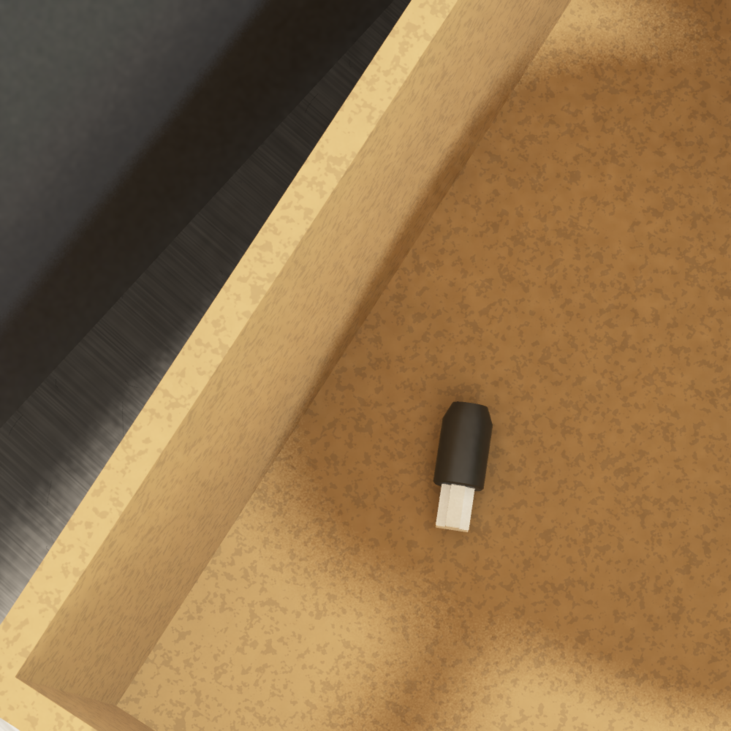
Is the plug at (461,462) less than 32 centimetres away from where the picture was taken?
no
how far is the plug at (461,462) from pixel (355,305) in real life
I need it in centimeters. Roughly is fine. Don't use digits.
seven centimetres
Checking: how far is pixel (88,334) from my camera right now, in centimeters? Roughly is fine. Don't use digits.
eighty-one centimetres
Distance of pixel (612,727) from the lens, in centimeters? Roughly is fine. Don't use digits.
seventy-eight centimetres
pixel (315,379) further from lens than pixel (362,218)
yes
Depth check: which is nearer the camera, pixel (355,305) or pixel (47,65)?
pixel (47,65)
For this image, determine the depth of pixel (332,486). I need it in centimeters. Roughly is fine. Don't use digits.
seventy-nine centimetres
